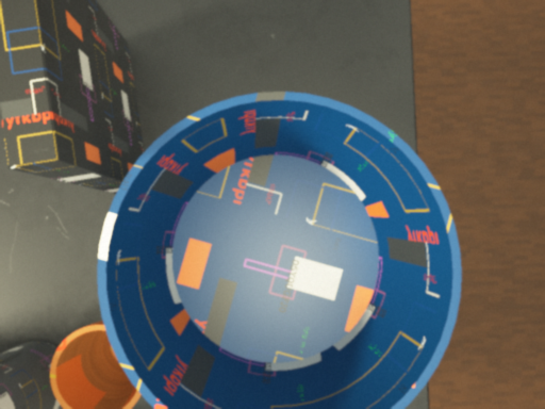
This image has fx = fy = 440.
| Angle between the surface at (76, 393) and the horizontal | 86° |
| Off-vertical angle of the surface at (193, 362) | 7° |
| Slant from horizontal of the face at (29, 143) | 0° |
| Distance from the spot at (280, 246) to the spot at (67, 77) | 0.17 metres |
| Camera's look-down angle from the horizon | 87° |
